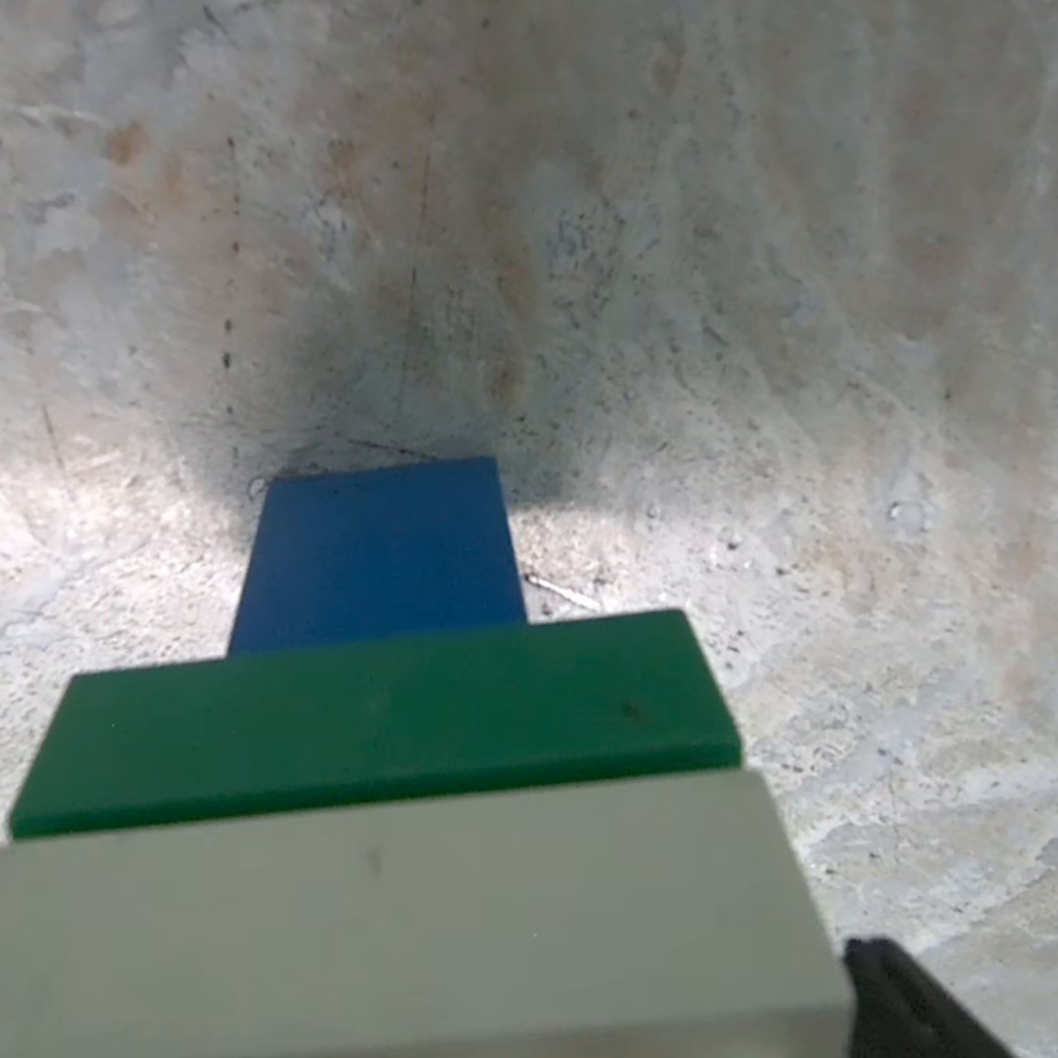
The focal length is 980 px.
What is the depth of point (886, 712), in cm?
15.4
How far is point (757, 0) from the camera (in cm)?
11.4
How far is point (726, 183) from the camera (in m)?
0.122
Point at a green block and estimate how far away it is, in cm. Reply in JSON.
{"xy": [510, 709], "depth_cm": 8.5}
